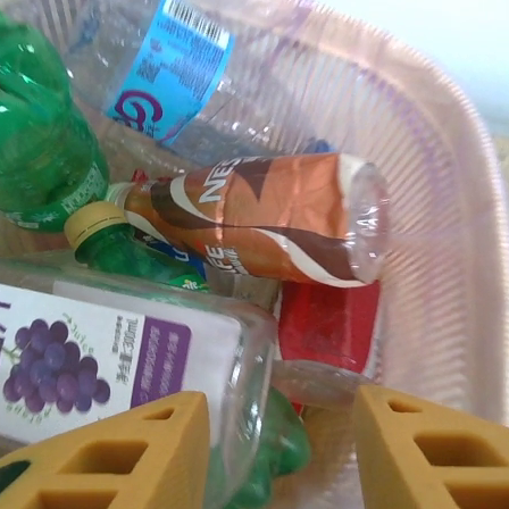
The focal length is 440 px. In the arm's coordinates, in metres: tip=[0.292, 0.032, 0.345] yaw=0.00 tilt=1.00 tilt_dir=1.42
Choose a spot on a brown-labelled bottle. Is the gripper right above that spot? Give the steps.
Brown-labelled bottle: at (278, 231)
Where the gripper would land: (236, 438)
Error right in the image ≈ 0.015 m
Error up in the image ≈ 0.082 m
Image right, in the arm's axes = (cos(yaw), sin(yaw)) = (cos(0.00), sin(0.00)) = (1.000, 0.000)
Image up, in the arm's axes = (-sin(yaw), cos(yaw)) = (0.000, 1.000)
Move = error right × image right + error up × image up = 0.015 × (1.000, 0.000) + 0.082 × (0.000, 1.000) = (0.015, 0.082) m
New position = tip + move = (0.292, 0.032) + (0.015, 0.082) = (0.307, 0.114) m
Length of the move = √(0.015² + 0.082²) = 0.083 m
Lined up (within 0.02 m)? 0.083 ≥ 0.02, so no
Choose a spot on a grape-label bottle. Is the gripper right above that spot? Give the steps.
Grape-label bottle: at (75, 356)
Where the gripper would land: (236, 438)
Error right in the image ≈ -0.056 m
Error up in the image ≈ 0.025 m
Image right, in the arm's axes = (cos(yaw), sin(yaw)) = (cos(0.00), sin(0.00)) = (1.000, 0.000)
Image up, in the arm's axes = (-sin(yaw), cos(yaw)) = (0.000, 1.000)
Move = error right × image right + error up × image up = -0.056 × (1.000, 0.000) + 0.025 × (0.000, 1.000) = (-0.056, 0.025) m
New position = tip + move = (0.292, 0.032) + (-0.056, 0.025) = (0.236, 0.057) m
Length of the move = √((-0.056)² + 0.025²) = 0.061 m
Lined up (within 0.02 m)? 0.061 ≥ 0.02, so no
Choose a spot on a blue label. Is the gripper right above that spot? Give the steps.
Blue label: at (159, 71)
Where the gripper would land: (236, 438)
Error right in the image ≈ -0.044 m
Error up in the image ≈ 0.154 m
Image right, in the arm's axes = (cos(yaw), sin(yaw)) = (cos(0.00), sin(0.00)) = (1.000, 0.000)
Image up, in the arm's axes = (-sin(yaw), cos(yaw)) = (0.000, 1.000)
Move = error right × image right + error up × image up = -0.044 × (1.000, 0.000) + 0.154 × (0.000, 1.000) = (-0.044, 0.154) m
New position = tip + move = (0.292, 0.032) + (-0.044, 0.154) = (0.248, 0.186) m
Length of the move = √((-0.044)² + 0.154²) = 0.160 m
Lined up (within 0.02 m)? 0.160 ≥ 0.02, so no
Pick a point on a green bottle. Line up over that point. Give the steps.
Green bottle: at (0, 111)
Where the gripper would land: (236, 438)
Error right in the image ≈ -0.090 m
Error up in the image ≈ 0.095 m
Image right, in the arm's axes = (cos(yaw), sin(yaw)) = (cos(0.00), sin(0.00)) = (1.000, 0.000)
Image up, in the arm's axes = (-sin(yaw), cos(yaw)) = (0.000, 1.000)
Move = error right × image right + error up × image up = -0.090 × (1.000, 0.000) + 0.095 × (0.000, 1.000) = (-0.090, 0.095) m
New position = tip + move = (0.292, 0.032) + (-0.090, 0.095) = (0.202, 0.127) m
Length of the move = √((-0.090)² + 0.095²) = 0.131 m
Lined up already (within 0.02 m)? 0.131 ≥ 0.02, so no
